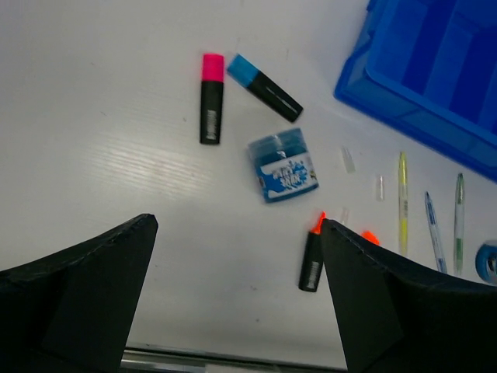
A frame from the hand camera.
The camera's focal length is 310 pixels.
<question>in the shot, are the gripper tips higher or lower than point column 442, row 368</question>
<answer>The gripper tips are higher in the shot.</answer>
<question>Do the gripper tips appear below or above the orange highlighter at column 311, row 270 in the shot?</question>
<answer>The gripper tips appear above the orange highlighter at column 311, row 270 in the shot.</answer>
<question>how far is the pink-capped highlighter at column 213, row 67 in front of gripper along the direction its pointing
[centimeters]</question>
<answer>Roughly 24.8 cm ahead of the tips.</answer>
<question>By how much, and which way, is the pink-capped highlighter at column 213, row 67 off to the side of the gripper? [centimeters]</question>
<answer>Should be 3.7 cm to the left.</answer>
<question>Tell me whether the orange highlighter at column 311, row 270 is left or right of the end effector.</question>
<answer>Right, no doubt.</answer>
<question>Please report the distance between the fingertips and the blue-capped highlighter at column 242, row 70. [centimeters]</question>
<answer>26.0 cm away.</answer>
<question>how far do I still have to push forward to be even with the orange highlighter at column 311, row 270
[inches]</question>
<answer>I'd say 3.1 in.</answer>
